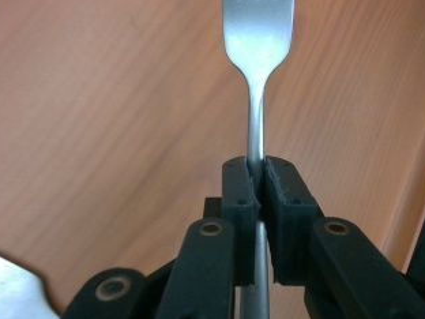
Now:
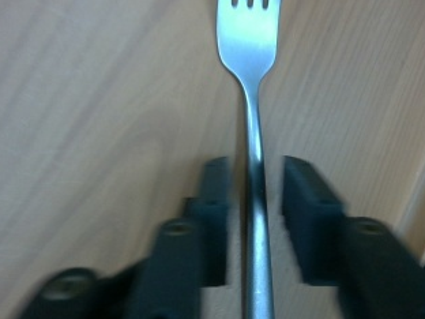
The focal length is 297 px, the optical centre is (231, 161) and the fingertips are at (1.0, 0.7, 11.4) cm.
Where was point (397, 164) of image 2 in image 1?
[376, 209]
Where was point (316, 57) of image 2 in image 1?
[318, 128]
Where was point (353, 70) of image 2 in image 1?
[343, 138]
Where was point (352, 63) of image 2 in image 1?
[342, 133]
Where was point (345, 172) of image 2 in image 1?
[339, 212]
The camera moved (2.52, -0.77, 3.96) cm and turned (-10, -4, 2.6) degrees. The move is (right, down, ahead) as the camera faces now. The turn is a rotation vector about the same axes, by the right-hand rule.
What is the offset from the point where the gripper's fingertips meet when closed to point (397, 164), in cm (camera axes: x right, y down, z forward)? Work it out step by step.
Match in image 1: (376, 209)
Lens distortion: small, but the parallax is too slight for a reliable depth
Depth by eye ≈ 13.3 cm
Right of the camera = (x - centre x) * depth / focal length = (397 - 231) * 13.3 / 297 = 7.4 cm
Down from the camera = (y - centre y) * depth / focal length = (164 - 161) * 13.3 / 297 = 0.1 cm
Offset = (right, down, depth) - fingertips = (7.4, 0.1, 13.3) - (1.0, 0.7, 11.4) = (6.4, -0.6, 1.9) cm
If I closed now, would that point be between the fingertips? no
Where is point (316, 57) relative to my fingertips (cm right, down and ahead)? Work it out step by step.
Match in image 1: (318, 128)
Lens distortion: small
With the camera's turn undone = (318, 128) rotated by (10, 4, -2.6) degrees = (342, 68)
Parallax in x = 342 - 316 = 26 px
Pixels from centre = 342 - 231 = 111 px
Depth = (focal length * move right - pixels from centre * move ahead) / parallax = (297 * 2.52 - 111 * 3.96) / 26 = (748.44 - 439.56) / 26 = 308.88 / 26 = 11.9 cm
Right of the camera = (x - centre x) * depth / focal length = (316 - 231) * 11.9 / 297 = 3.4 cm
Down from the camera = (y - centre y) * depth / focal length = (57 - 161) * 11.9 / 297 = -4.2 cm
Offset = (right, down, depth) - fingertips = (3.4, -4.2, 11.9) - (1.0, 0.7, 11.4) = (2.4, -4.9, 0.5) cm
If I closed now, would that point be between the fingertips? no
